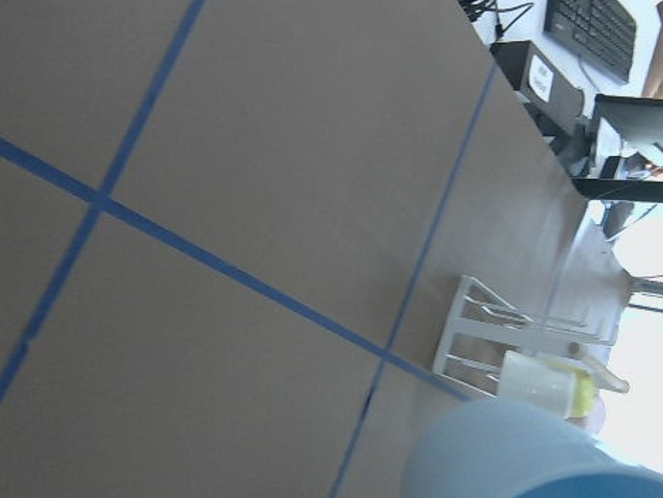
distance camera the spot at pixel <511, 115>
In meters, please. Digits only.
0.889
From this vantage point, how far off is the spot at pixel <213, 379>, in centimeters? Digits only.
55.9
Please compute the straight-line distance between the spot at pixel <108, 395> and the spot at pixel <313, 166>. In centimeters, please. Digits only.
26.4
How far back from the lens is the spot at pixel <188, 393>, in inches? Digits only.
21.3
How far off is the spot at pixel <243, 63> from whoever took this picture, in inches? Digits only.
21.1
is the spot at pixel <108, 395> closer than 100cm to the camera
Yes.
